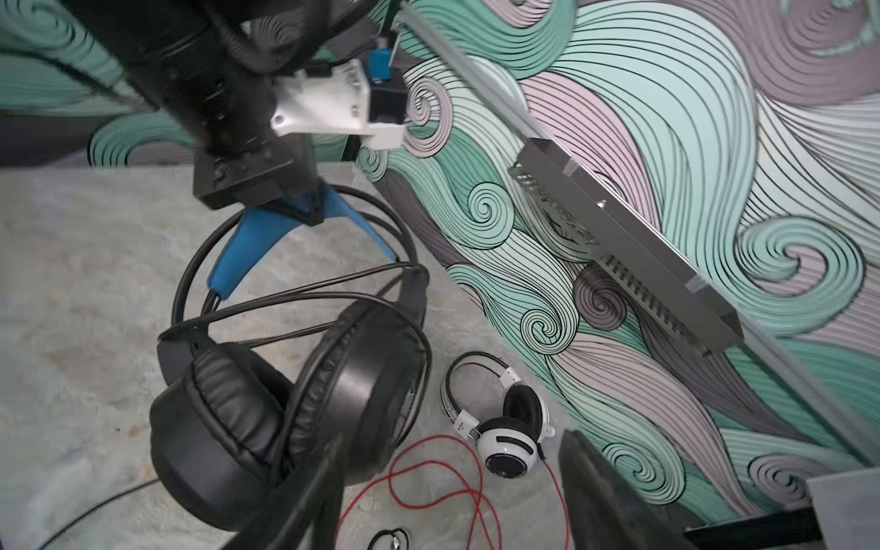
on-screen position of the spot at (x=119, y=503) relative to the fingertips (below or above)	below
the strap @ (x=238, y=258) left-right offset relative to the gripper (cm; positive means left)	+16.1
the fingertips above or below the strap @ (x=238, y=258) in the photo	below
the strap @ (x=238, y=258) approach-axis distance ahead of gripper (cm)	15.6
